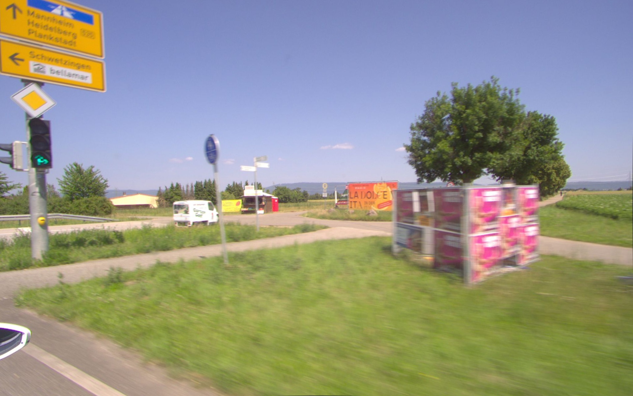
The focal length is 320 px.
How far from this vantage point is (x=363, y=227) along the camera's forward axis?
59.8ft

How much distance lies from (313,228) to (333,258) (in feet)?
25.5

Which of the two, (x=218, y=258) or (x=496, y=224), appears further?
(x=218, y=258)

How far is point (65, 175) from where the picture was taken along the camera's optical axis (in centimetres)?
3551

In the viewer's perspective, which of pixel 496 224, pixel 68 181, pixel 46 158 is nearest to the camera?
pixel 496 224

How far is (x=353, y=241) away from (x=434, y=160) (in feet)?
69.1

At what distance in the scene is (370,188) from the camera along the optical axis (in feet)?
97.1

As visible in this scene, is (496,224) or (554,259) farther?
(554,259)

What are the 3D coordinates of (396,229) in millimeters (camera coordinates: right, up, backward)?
(2257, -685, -9130)

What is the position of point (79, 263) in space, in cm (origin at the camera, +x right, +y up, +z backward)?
(-589, -142, -804)

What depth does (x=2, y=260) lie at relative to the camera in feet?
26.7

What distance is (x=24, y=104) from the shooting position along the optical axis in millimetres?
7703

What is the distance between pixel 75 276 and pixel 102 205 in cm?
3494

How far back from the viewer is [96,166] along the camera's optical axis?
36302mm

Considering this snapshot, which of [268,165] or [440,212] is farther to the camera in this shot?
[268,165]

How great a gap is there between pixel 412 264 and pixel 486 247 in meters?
1.86

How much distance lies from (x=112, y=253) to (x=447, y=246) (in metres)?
8.65

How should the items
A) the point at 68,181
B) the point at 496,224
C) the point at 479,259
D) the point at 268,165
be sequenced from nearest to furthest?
the point at 479,259, the point at 496,224, the point at 268,165, the point at 68,181

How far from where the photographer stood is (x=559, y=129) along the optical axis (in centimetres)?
4201

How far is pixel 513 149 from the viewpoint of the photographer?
28150mm

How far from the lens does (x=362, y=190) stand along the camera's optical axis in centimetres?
3016

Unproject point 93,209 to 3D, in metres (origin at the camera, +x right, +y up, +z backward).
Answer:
(-23.67, -0.53, -34.24)

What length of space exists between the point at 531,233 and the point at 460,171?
2443 centimetres
